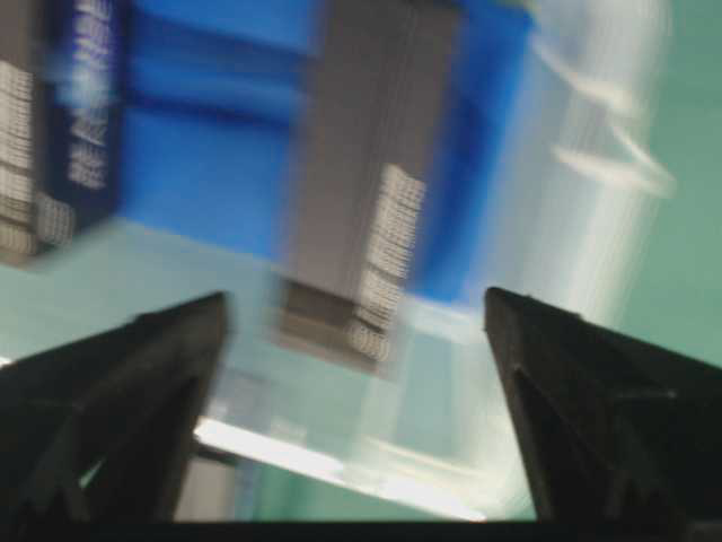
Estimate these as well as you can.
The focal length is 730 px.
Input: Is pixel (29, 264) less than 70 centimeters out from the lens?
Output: Yes
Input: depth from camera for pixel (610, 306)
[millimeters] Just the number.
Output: 392
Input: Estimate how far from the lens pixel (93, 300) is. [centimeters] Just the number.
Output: 33.5
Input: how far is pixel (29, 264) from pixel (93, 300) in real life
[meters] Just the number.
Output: 0.036
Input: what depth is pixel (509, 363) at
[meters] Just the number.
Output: 0.142
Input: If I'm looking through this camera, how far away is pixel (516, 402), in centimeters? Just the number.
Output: 13.8
